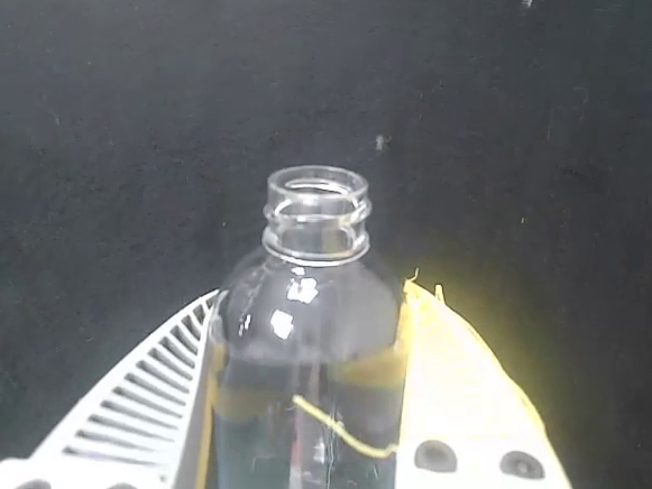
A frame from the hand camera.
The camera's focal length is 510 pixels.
Question: Please give distance of the spot at (155, 137) from the spot at (349, 21). [millimeters]
Answer: 153 mm

Question: I want to know how far the spot at (349, 21) is from the camera. [millimeters]
Answer: 333 mm

Question: please estimate depth for the spot at (444, 123)
[millimeters]
Answer: 277 mm

